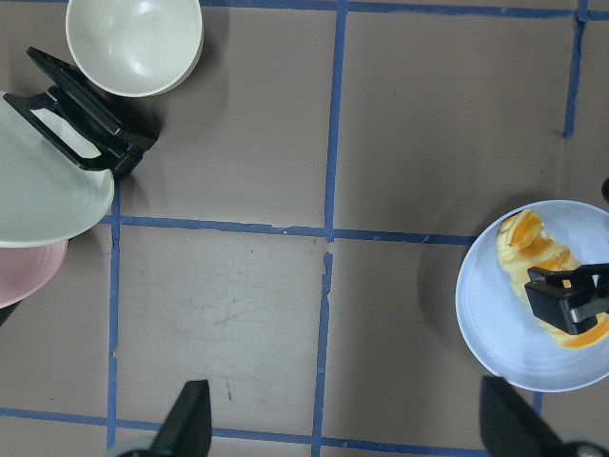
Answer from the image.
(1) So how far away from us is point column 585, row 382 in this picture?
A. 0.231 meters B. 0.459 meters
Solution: B
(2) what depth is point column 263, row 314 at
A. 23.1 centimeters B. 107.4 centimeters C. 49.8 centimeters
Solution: C
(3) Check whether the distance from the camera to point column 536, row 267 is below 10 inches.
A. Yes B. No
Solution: B
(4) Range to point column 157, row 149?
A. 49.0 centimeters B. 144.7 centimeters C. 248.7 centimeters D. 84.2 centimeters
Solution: A
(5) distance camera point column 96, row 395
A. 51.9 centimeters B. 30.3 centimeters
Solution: A
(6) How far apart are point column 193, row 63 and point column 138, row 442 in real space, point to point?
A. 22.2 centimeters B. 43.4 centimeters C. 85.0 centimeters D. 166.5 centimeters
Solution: B
